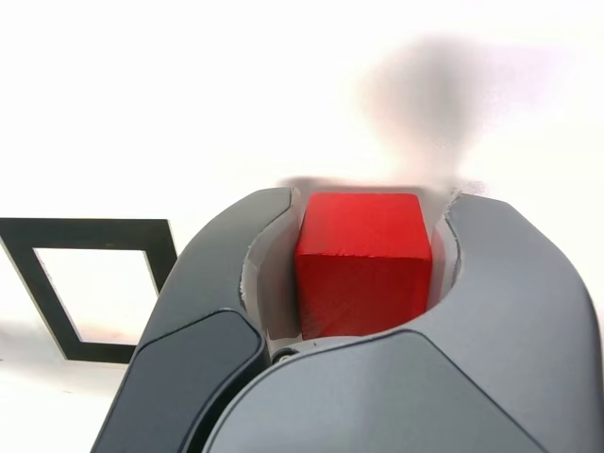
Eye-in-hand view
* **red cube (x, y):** (364, 259)
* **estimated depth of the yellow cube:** not in frame
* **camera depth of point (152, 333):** 7.2 cm
